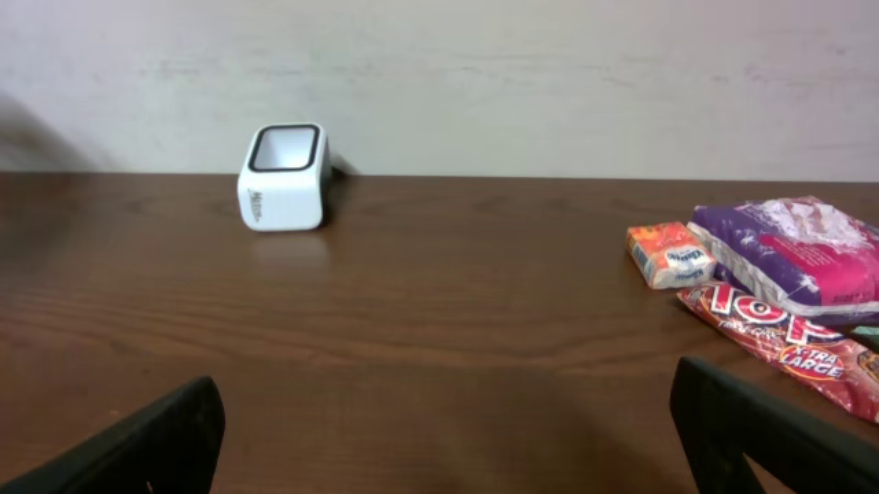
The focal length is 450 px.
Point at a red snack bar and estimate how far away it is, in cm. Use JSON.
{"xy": [828, 361], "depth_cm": 29.4}
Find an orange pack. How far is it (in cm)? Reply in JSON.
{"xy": [676, 262], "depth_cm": 37.8}
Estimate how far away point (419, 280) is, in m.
0.410
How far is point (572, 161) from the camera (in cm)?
58.9
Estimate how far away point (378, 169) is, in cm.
61.7
